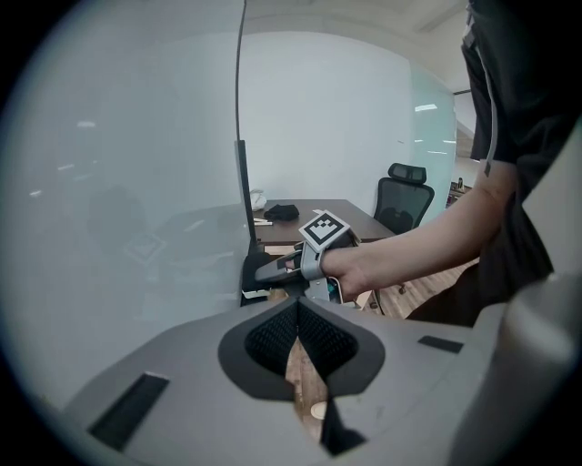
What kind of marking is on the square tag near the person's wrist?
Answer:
a black-and-white blocky pattern
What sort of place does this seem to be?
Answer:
an indoor office space
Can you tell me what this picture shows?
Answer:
A fisheye view from a gripper shows a person's bare arm reaching out with a device marked by a square tag, with a glossy panel on the left and a desk and black chair behind.
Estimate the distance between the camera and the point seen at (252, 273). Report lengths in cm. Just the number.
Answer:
26.1
